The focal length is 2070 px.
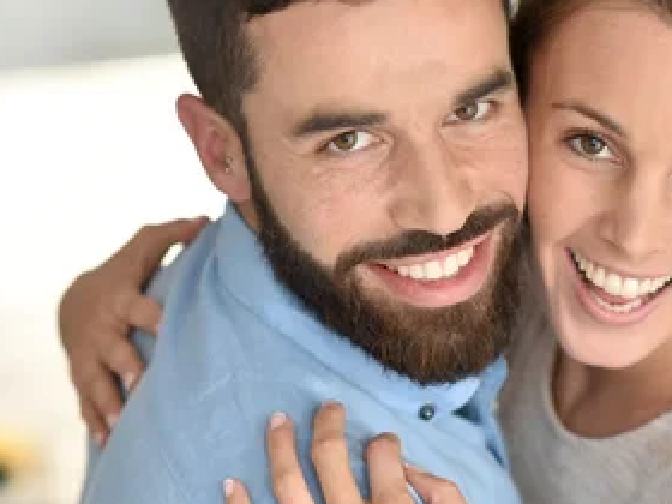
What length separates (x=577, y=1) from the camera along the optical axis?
1.69 metres

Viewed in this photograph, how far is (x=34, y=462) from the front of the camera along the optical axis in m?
3.67

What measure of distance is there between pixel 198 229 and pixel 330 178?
0.46 m

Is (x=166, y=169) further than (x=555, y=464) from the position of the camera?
Yes

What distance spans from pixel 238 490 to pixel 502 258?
27 centimetres

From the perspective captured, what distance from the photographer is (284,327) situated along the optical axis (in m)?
1.55

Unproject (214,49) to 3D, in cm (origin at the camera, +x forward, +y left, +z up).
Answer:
(154, 9, 15)

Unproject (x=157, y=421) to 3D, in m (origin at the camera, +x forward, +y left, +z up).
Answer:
(1.55, 0.13, -0.13)

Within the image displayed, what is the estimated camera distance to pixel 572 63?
65.9 inches

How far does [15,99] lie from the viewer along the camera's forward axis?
12.2 ft

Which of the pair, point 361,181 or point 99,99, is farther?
point 99,99

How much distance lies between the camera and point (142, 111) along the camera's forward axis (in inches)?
149

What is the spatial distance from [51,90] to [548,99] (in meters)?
2.16

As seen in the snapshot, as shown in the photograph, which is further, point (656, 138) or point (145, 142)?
point (145, 142)

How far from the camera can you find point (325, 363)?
1548 millimetres

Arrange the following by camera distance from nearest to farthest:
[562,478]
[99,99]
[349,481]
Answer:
[349,481] < [562,478] < [99,99]

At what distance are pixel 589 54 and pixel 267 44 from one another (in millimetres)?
314

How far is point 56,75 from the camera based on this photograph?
3.73 meters

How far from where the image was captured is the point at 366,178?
1486 millimetres

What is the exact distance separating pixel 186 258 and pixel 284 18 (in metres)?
0.39

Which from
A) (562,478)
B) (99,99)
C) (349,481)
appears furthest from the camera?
(99,99)

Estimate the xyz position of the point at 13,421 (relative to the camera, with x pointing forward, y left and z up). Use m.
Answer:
(3.79, 0.59, -0.31)

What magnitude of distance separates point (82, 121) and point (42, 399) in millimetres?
512
